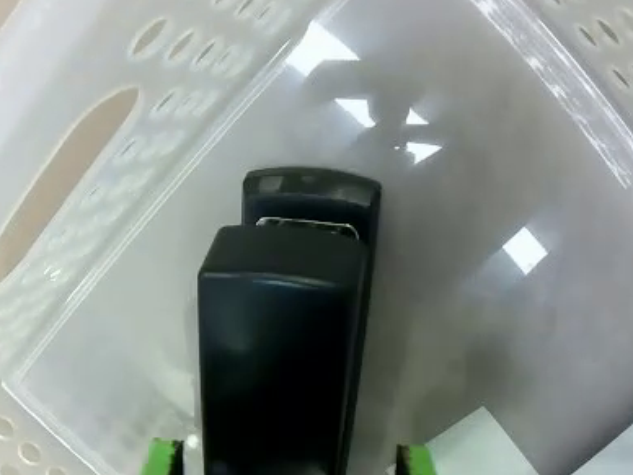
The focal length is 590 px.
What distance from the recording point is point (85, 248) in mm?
152

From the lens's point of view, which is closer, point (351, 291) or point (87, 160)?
point (351, 291)

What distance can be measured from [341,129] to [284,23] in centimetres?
2.8

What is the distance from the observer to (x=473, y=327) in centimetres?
14.5

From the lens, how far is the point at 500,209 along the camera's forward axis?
135mm

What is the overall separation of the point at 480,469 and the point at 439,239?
2.63 inches

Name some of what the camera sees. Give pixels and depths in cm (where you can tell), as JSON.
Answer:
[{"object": "basket", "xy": [59, 216]}, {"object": "black stapler", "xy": [284, 412], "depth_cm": 10.9}]

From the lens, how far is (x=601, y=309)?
0.444ft

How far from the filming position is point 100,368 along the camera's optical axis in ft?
0.562

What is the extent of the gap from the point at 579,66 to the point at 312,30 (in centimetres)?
6.1

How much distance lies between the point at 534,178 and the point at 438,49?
0.117ft

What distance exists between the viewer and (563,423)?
0.147 meters

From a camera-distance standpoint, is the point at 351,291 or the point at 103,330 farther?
the point at 103,330

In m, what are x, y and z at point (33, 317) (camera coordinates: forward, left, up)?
(0.160, 0.083, -0.023)

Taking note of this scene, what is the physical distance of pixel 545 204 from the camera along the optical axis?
131mm

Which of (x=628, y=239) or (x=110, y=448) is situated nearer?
(x=628, y=239)

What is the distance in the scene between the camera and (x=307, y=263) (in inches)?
4.06

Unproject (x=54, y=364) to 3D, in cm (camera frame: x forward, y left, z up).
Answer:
(17.5, 8.4, -4.0)
